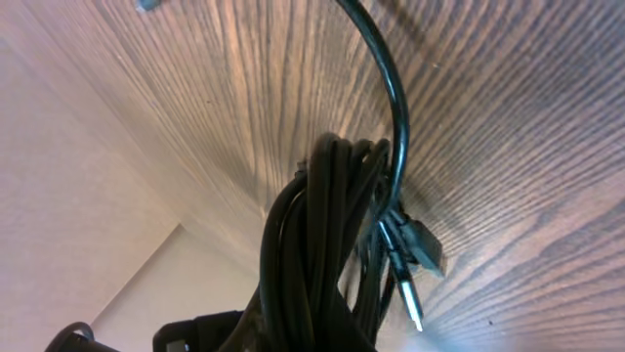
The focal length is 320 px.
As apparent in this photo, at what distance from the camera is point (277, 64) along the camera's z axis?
0.474ft

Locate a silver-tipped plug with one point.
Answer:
[413, 312]

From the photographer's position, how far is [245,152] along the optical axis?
0.803ft

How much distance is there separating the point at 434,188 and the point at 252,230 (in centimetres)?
34.1

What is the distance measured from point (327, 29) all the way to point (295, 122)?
66mm

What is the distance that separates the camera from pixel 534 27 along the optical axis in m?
0.080

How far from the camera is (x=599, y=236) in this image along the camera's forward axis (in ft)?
0.402

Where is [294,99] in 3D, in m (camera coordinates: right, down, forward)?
(-0.008, -0.038, 0.159)

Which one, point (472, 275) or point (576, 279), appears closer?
point (576, 279)

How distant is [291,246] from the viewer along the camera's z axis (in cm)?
7.1

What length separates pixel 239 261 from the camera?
0.874 meters

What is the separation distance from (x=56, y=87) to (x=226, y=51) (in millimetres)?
404

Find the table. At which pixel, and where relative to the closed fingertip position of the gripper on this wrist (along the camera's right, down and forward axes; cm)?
(508,117), offset (6.6, -5.3, 0.9)

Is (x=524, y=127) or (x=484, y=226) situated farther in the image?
(x=484, y=226)

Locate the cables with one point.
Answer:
[317, 243]

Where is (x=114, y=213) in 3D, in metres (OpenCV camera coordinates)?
(-0.432, 0.087, 0.697)

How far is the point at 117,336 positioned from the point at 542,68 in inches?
43.48

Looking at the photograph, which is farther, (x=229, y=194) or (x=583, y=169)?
(x=229, y=194)

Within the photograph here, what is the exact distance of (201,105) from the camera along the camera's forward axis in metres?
0.222

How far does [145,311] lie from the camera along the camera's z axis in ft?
2.982
